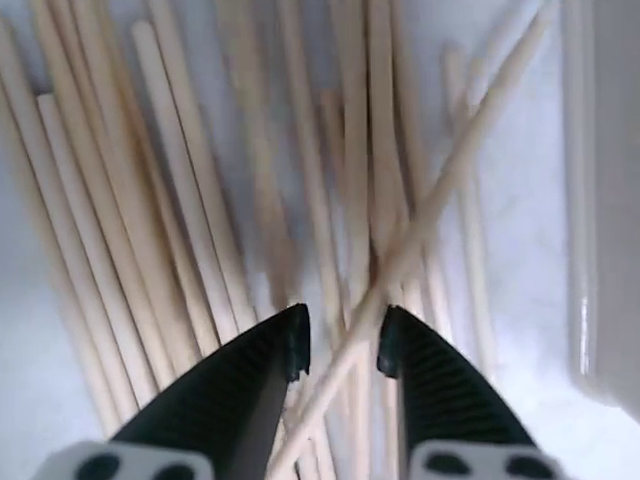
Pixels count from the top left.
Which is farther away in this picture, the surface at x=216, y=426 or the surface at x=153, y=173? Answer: the surface at x=153, y=173
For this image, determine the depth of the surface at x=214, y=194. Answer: 13.9 centimetres
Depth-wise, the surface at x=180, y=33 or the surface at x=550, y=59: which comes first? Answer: the surface at x=180, y=33
